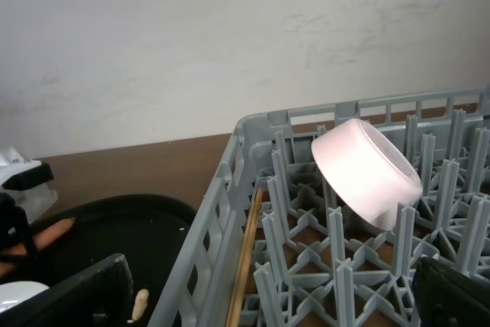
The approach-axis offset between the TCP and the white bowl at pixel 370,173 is 157 mm.
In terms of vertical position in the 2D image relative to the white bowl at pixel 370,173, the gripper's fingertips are further down.
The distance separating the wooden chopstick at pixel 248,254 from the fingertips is 210 mm.
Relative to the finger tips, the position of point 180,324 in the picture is lower.
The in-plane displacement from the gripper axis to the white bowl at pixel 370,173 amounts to 88 mm to the right and 43 mm down.
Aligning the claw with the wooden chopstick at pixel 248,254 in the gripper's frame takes 21 mm to the left and 136 mm down.
